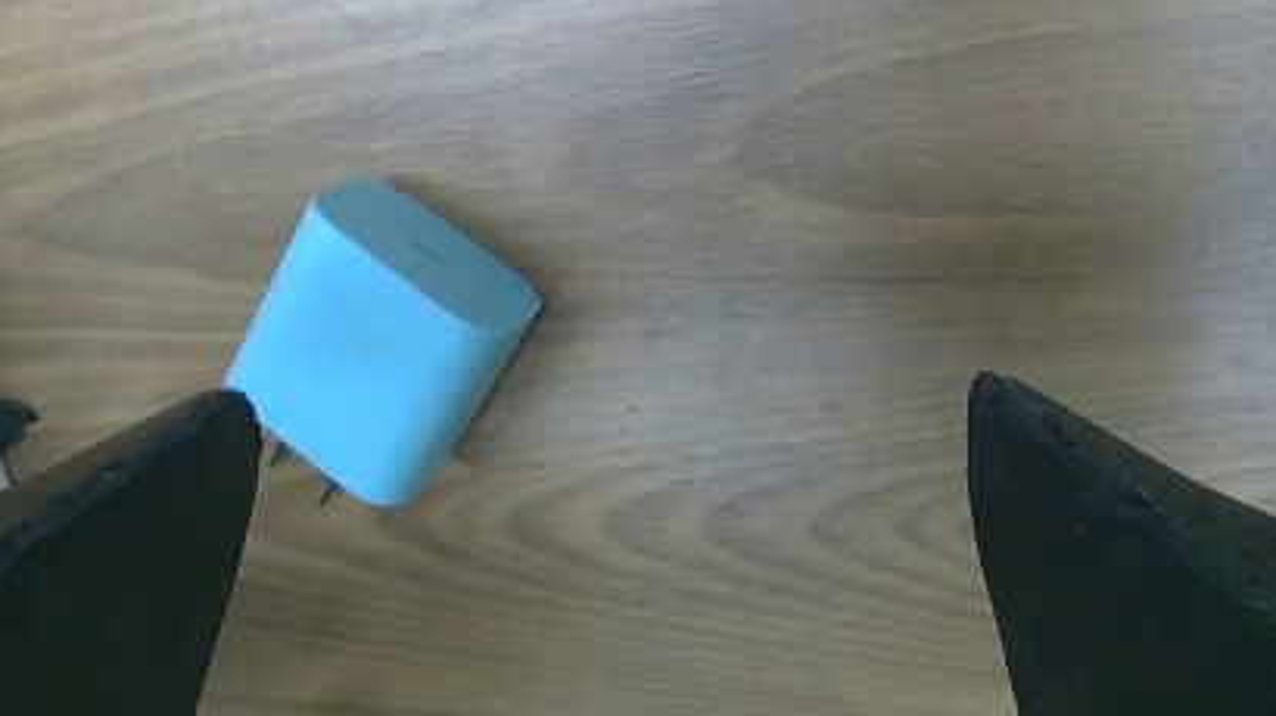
How far off is the teal adapter @ x=390, y=322 from whoever took this picture?
a. 20.9 cm b. 40.4 cm
Answer:
a
From this photo, how wide is the teal adapter @ x=390, y=322?
a. 4.3 cm b. 8.3 cm c. 2.2 cm d. 1.2 cm
Answer:
a
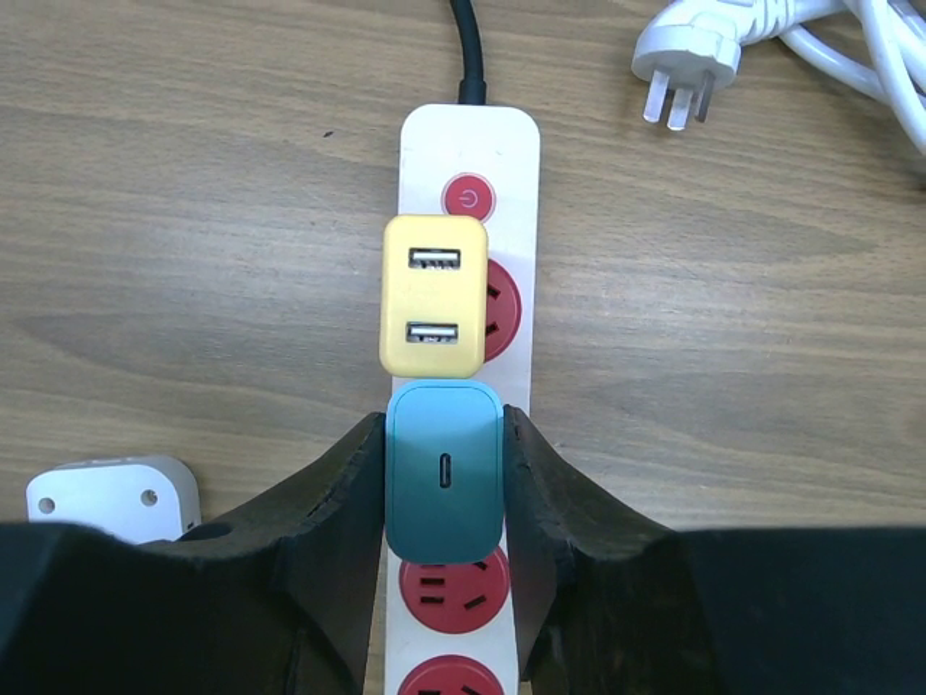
How far off is the white power strip @ x=142, y=498 from whoever took this picture?
a. 20.1 cm b. 39.4 cm
Answer:
a
From this photo, how wide is the yellow plug @ x=436, y=254?
a. 2.5 cm b. 4.9 cm c. 1.3 cm d. 9.5 cm
Answer:
a
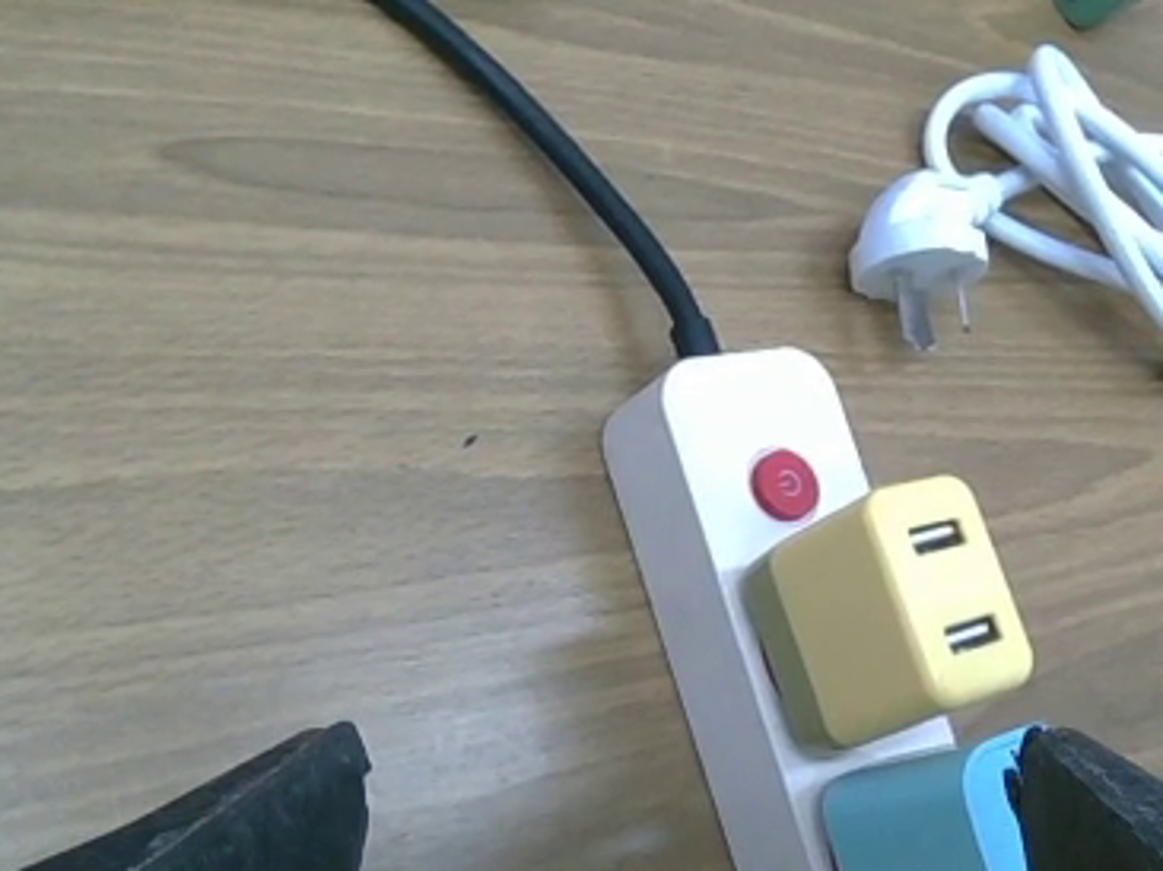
How far off is the yellow adapter @ x=881, y=611 from whoever took this picture?
a. 21.2 cm b. 41.2 cm
Answer:
a
From this photo, how wide is the yellow adapter @ x=881, y=611?
a. 4.8 cm b. 3.4 cm
Answer:
a
